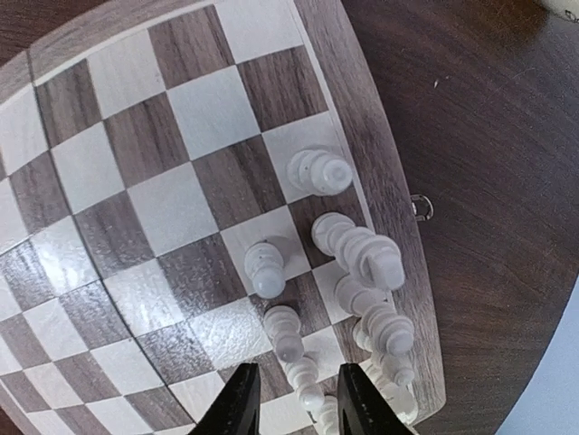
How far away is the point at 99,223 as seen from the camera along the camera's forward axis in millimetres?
111

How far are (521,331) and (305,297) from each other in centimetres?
21.9

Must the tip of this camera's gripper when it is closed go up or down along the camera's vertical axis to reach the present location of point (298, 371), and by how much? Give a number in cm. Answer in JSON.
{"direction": "down", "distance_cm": 1.8}

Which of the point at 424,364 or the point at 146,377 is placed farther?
the point at 424,364

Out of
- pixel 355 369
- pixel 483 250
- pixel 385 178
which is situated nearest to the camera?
pixel 355 369

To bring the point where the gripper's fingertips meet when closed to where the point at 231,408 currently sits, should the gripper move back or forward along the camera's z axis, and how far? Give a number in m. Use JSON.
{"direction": "back", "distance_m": 0.026}

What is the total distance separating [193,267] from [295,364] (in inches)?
2.58

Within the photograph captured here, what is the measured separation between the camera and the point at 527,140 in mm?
175

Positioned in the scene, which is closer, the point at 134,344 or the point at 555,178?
the point at 134,344

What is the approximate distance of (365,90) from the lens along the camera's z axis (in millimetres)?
123

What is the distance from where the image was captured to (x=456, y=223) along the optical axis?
6.74 inches

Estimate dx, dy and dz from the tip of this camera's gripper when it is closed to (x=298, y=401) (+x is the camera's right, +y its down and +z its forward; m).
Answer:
(0.000, 0.044, 0.050)

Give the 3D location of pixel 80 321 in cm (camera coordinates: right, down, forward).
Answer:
(-10.0, 5.0, 11.5)

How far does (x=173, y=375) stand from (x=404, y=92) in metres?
0.19

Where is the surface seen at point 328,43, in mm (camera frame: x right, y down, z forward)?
(15, -73, 117)

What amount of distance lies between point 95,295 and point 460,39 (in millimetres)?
248

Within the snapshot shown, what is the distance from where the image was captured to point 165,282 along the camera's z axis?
120 mm

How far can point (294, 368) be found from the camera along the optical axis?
0.13 m

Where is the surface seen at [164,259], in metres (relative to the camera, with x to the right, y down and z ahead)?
(-0.054, 0.018, 0.118)

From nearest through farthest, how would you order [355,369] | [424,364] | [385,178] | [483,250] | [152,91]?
[355,369], [152,91], [385,178], [424,364], [483,250]

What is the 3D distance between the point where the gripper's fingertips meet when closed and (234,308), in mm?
47

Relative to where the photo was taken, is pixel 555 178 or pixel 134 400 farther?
pixel 555 178

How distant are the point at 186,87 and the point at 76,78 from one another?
0.05 meters

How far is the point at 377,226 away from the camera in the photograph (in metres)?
0.13

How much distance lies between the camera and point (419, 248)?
0.462 ft

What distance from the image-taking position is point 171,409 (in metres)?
0.13

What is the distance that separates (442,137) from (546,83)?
0.436ft
